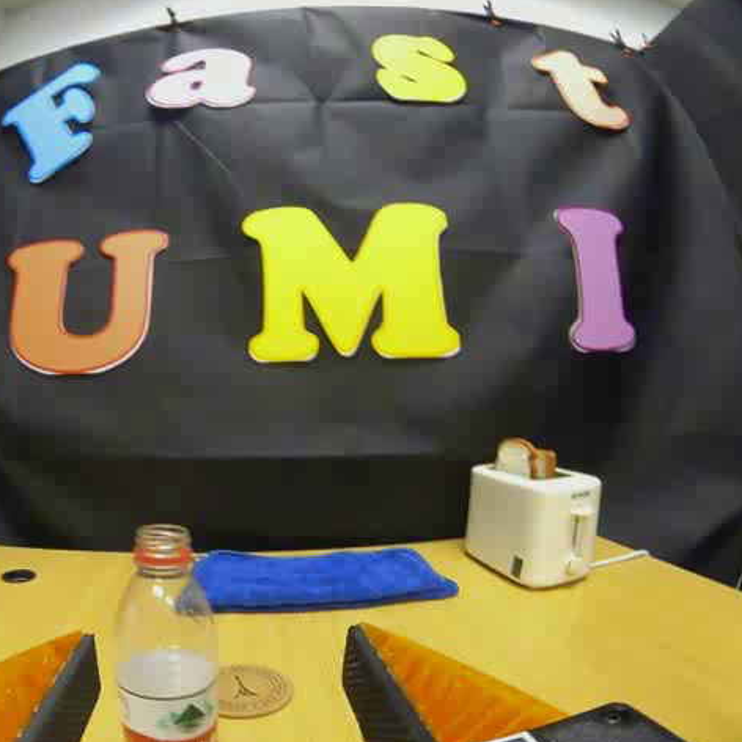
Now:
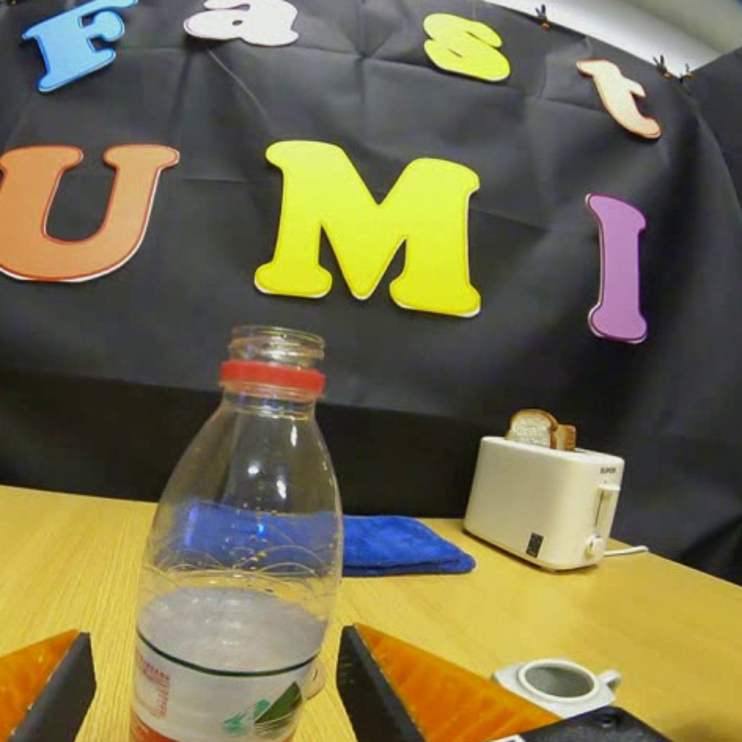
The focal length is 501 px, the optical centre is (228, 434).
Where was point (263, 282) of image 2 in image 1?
[257, 352]
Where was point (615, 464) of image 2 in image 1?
[590, 487]
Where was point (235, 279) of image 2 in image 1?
[232, 352]
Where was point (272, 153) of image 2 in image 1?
[248, 225]
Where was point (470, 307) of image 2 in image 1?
[451, 346]
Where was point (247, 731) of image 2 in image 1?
[180, 730]
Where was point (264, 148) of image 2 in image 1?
[241, 220]
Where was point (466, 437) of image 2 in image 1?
[460, 467]
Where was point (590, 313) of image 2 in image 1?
[572, 330]
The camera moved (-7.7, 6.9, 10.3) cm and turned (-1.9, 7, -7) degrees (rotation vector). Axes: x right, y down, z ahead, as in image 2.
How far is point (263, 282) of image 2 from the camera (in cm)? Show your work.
Same point in image 1: (257, 352)
Lens distortion: too large to triangulate
Estimated depth: about 64.7 cm
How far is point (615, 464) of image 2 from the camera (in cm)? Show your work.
Same point in image 1: (590, 487)
Lens distortion: too large to triangulate
Estimated depth: about 46.3 cm
